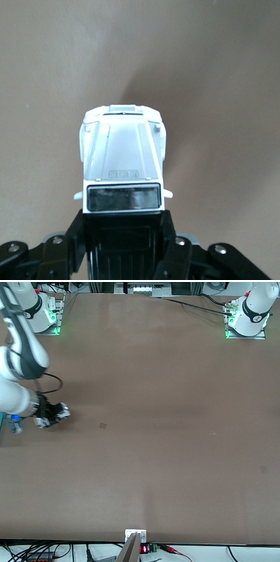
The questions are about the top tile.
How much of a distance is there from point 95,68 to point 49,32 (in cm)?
5.9

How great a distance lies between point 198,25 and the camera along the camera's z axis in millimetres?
245

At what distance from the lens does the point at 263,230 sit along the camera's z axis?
355mm

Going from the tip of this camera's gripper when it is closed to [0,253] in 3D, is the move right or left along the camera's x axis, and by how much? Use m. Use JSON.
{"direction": "left", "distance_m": 0.055}

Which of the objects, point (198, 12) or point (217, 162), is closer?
point (198, 12)

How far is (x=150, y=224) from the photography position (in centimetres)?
12.2

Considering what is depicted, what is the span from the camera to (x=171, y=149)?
29.4 cm

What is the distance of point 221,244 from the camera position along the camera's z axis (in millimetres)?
110

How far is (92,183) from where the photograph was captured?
122mm

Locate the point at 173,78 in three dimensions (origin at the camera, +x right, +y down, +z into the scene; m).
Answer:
(0.039, -0.072, 0.263)

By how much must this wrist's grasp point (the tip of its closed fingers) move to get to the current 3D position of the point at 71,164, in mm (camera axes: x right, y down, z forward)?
(-79, -28, 130)

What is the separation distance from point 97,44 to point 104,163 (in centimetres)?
17.0

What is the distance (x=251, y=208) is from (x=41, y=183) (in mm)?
305

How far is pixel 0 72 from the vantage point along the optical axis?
0.25 meters

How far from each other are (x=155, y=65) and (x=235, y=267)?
0.704 ft

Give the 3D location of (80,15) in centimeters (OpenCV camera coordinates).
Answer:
(-6.2, -13.0, 23.4)

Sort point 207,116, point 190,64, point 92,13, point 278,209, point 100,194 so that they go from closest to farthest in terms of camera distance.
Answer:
point 100,194
point 92,13
point 190,64
point 207,116
point 278,209

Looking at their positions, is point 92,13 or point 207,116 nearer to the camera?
point 92,13

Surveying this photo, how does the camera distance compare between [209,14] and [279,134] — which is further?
[279,134]

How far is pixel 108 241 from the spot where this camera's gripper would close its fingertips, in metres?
0.04

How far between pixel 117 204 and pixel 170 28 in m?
0.20

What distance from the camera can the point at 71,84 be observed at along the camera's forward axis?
258 mm

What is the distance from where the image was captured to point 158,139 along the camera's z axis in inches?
5.16

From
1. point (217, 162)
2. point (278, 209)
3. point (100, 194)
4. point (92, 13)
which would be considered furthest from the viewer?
point (278, 209)

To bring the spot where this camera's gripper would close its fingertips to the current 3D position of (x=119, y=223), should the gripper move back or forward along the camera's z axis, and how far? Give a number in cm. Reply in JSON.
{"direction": "back", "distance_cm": 4.4}

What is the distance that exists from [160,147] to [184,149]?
170 millimetres

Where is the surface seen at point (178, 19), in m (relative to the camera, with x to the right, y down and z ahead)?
(0.042, -0.130, 0.241)
